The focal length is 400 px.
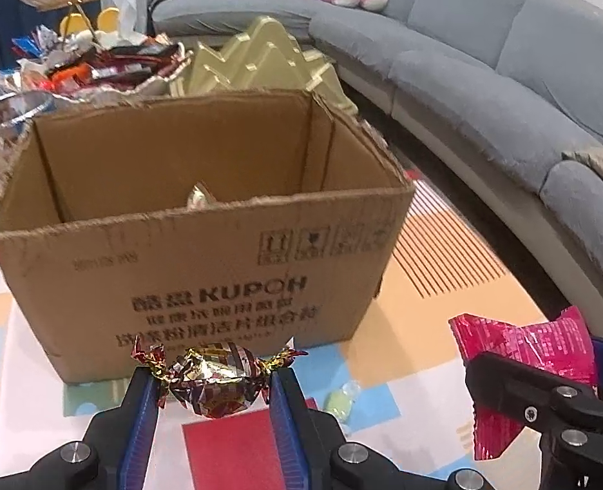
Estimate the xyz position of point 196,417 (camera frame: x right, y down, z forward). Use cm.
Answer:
(-6.9, 11.9, 24.8)

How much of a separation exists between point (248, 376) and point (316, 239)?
0.119 m

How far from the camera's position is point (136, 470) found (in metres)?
0.073

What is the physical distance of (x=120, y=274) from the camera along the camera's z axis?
0.188m

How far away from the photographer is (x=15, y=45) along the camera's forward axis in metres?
0.665

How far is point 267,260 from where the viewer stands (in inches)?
8.54

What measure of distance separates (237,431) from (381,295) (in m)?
0.185

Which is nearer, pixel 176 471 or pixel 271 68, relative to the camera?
pixel 176 471

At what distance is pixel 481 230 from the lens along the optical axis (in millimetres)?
1202

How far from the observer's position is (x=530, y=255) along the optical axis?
107.3cm

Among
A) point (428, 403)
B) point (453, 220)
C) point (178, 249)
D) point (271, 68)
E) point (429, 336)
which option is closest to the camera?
point (178, 249)

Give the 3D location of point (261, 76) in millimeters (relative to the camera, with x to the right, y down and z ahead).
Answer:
(-35, -178, 392)

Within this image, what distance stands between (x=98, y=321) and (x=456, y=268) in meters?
0.358

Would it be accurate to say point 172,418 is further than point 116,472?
Yes

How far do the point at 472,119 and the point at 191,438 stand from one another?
1.041 meters

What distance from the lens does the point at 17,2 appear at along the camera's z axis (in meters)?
1.630

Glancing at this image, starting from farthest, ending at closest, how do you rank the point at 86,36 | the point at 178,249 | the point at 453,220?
the point at 86,36, the point at 453,220, the point at 178,249

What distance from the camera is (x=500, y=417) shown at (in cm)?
11.7

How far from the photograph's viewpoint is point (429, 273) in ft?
1.310

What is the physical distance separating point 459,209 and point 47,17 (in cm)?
246.6

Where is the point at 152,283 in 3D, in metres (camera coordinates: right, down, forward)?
(-0.079, 0.020, 0.200)

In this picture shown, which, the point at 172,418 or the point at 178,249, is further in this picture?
the point at 172,418

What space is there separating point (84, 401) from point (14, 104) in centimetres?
31.2
